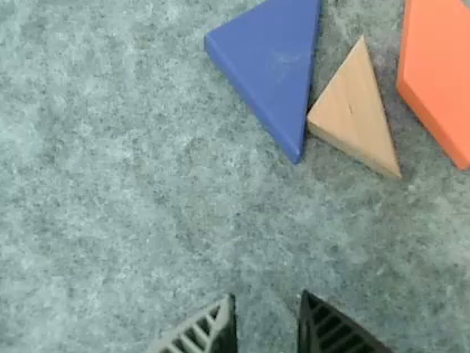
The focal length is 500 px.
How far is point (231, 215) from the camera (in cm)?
15.6
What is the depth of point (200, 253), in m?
0.15
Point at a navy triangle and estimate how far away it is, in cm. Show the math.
Location: (271, 56)
Edge pixels: (210, 59), (311, 71)
Apparent size = √((311 - 210)² + (71 - 59)²) = 102 px
Physical size ≈ 3.2 cm
Distance from the camera = focal length · physical size / apparent size = 500 · 3.2 / 102 = 15.7 cm
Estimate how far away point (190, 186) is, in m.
0.16
